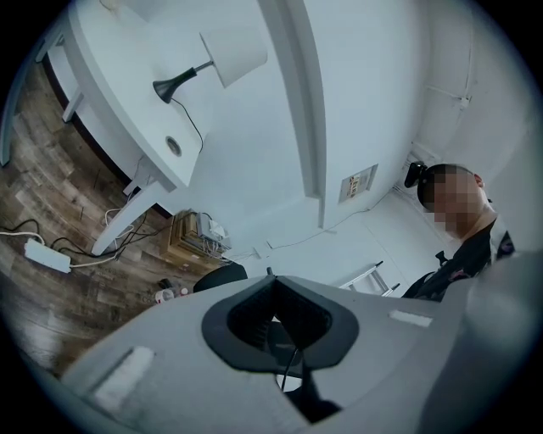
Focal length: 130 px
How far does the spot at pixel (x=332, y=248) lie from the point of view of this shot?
about 165.4 cm

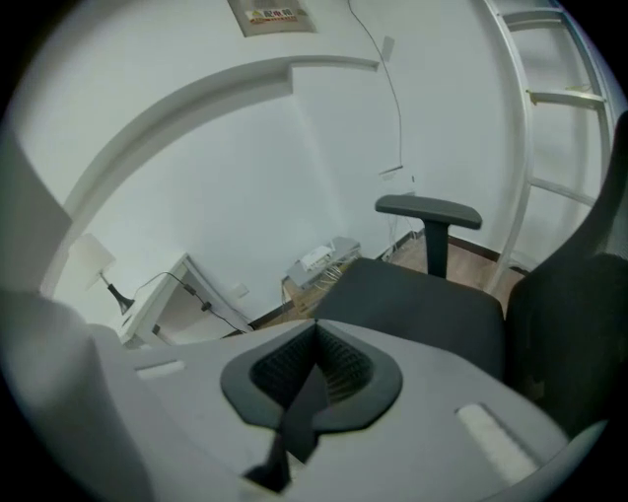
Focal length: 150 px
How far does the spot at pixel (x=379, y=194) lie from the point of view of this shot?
about 94.8 cm

